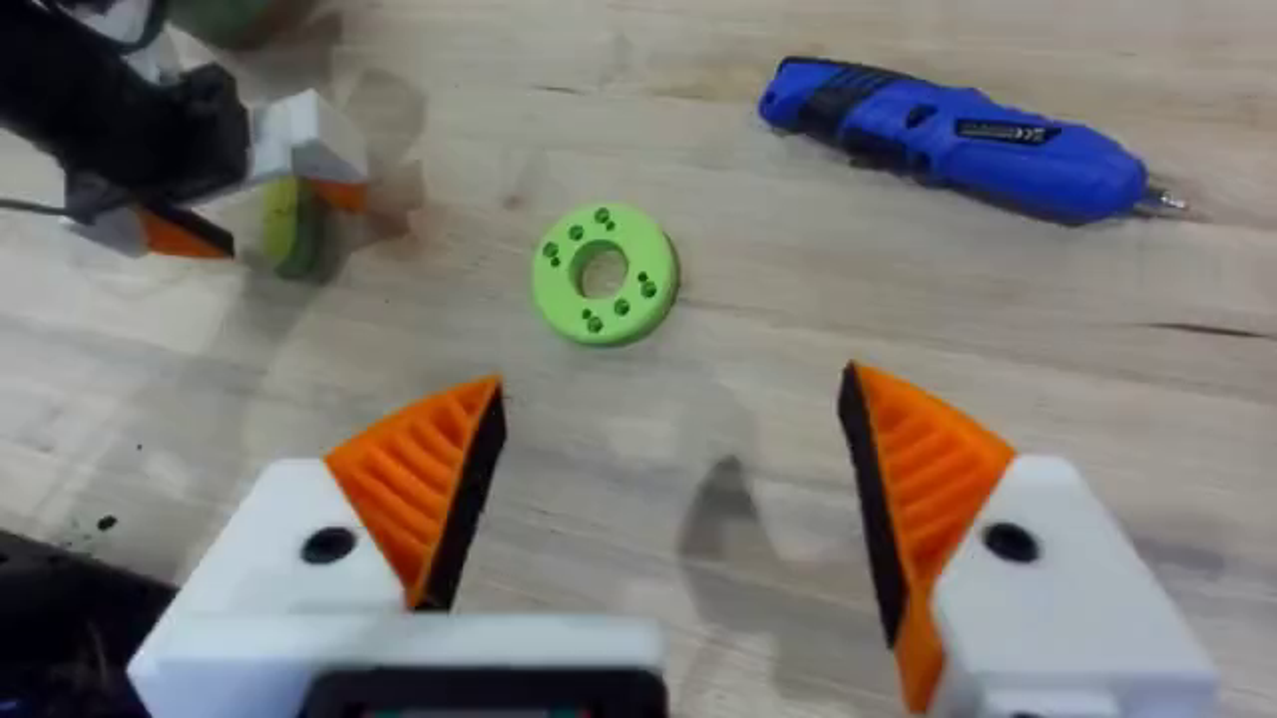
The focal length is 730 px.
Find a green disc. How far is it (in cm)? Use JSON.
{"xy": [595, 320], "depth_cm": 43.8}
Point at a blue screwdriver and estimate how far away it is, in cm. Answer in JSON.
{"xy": [1034, 162], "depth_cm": 37.7}
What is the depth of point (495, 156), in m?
0.50
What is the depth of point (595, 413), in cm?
44.3
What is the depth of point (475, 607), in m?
0.44
